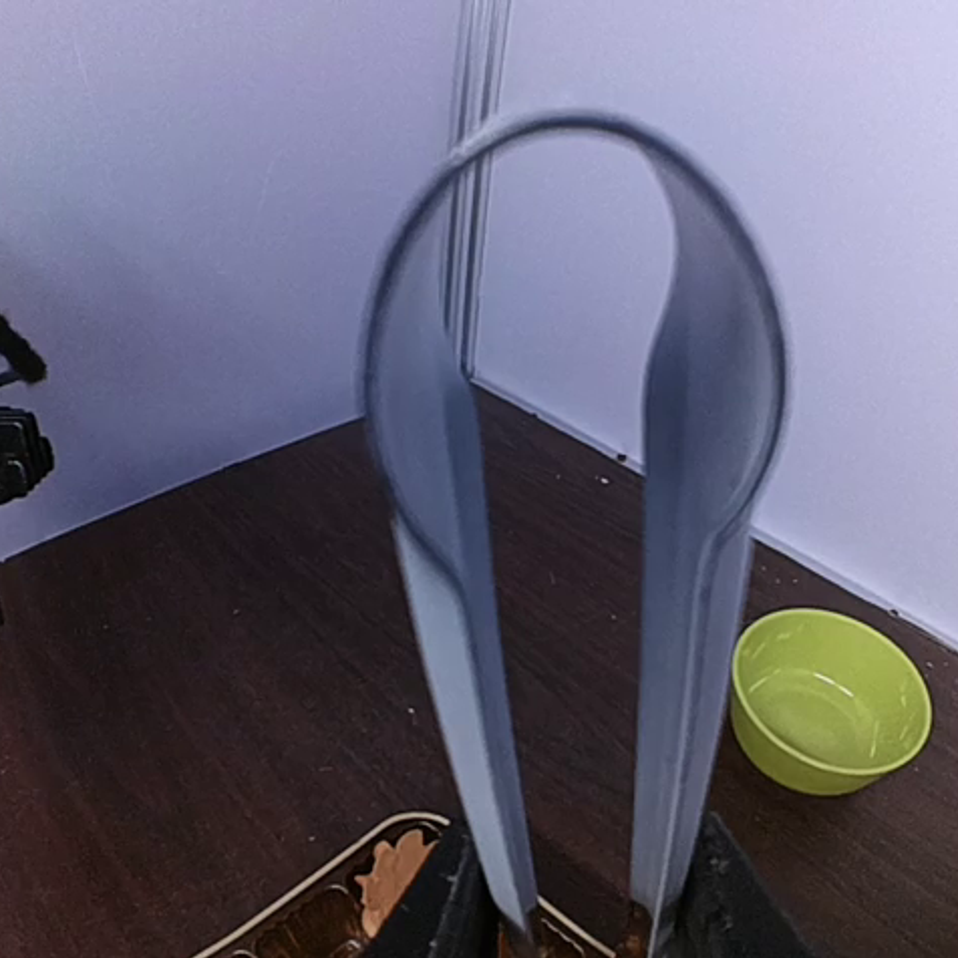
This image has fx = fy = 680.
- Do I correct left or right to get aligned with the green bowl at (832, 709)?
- Right.
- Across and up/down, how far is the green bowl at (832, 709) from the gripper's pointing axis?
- Right 5.7 inches, then down 7.0 inches.
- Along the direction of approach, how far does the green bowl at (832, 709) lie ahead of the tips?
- 8.4 inches.
